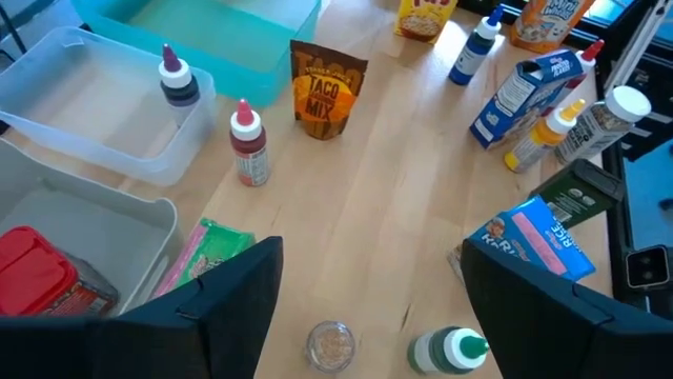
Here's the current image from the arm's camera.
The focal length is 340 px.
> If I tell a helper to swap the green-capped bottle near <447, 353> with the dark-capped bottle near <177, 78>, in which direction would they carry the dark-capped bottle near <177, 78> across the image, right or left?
right
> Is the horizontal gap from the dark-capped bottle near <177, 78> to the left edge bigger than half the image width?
no
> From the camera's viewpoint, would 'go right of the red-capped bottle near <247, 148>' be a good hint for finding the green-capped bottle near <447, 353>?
yes
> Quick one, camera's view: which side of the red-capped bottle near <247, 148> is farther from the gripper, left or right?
left
